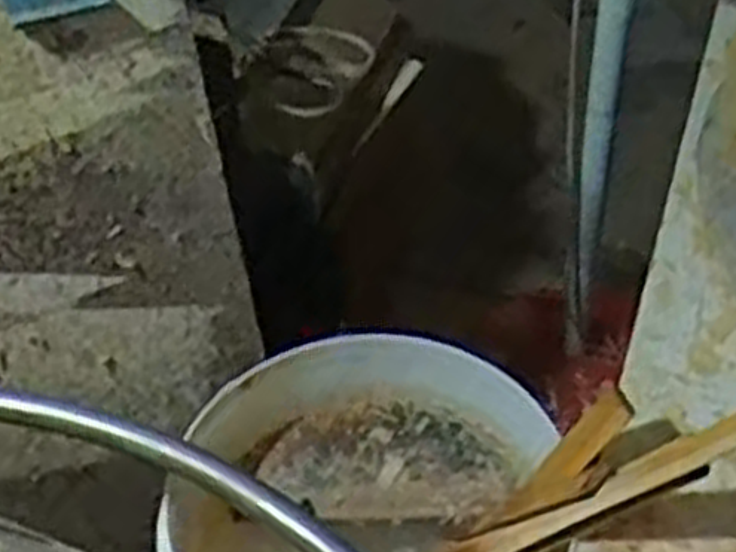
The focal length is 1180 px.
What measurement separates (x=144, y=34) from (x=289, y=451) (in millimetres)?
323

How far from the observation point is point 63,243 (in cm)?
90.3

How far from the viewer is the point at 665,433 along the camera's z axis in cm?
83.3

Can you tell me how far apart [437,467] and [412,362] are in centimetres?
8.4

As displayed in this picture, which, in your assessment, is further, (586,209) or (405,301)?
(405,301)

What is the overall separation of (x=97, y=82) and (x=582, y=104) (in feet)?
2.29

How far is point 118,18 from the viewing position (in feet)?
2.70

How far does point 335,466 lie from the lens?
0.91 metres

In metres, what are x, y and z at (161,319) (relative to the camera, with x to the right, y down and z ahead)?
(-0.167, 0.035, 0.975)

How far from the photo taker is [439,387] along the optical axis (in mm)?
912

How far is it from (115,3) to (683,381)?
0.48m

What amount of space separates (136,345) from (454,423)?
269mm

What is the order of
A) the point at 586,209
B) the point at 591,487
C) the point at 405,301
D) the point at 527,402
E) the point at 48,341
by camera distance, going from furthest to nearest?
1. the point at 405,301
2. the point at 586,209
3. the point at 48,341
4. the point at 527,402
5. the point at 591,487

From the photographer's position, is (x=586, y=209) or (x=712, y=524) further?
(x=586, y=209)

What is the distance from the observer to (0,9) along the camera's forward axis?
2.600 ft

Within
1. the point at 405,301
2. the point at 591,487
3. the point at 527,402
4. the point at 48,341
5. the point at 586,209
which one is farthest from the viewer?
the point at 405,301

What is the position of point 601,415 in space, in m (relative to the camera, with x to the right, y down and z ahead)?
(0.160, 0.096, 0.796)

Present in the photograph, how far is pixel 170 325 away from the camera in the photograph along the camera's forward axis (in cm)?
98.2

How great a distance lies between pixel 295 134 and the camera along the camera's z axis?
120.5 cm

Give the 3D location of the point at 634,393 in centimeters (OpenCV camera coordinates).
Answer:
(19.8, 8.7, 86.4)

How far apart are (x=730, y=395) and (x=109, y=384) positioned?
19.76 inches

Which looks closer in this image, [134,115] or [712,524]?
[712,524]

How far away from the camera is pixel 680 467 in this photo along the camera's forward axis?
0.70 m
